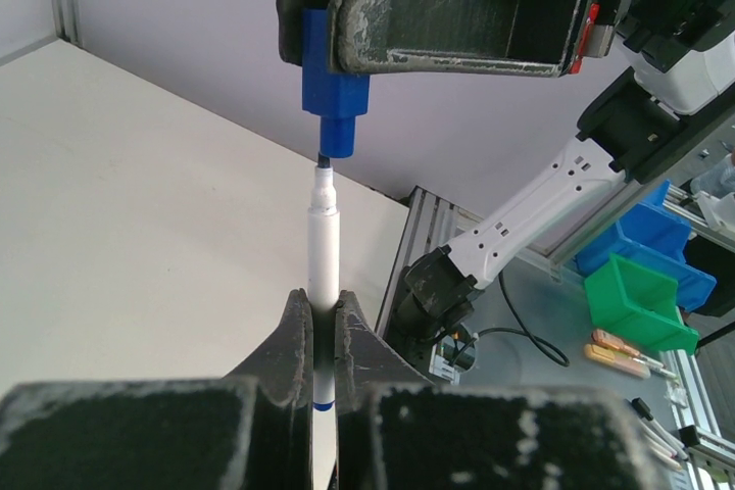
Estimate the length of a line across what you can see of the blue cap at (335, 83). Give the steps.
Real size ≈ 1.6 cm
Opposite edges: (302, 83), (370, 83)
Size in pixels = 370 − 302 = 68 px
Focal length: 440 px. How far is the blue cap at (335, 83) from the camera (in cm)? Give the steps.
Depth = focal length × real size / size in pixels = 440 × 1.6 / 68 = 10.4 cm
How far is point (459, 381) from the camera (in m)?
0.605
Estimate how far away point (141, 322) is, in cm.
51.3
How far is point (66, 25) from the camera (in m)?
0.803
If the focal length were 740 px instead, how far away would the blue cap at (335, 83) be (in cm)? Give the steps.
Depth = focal length × real size / size in pixels = 740 × 1.6 / 68 = 17.4 cm
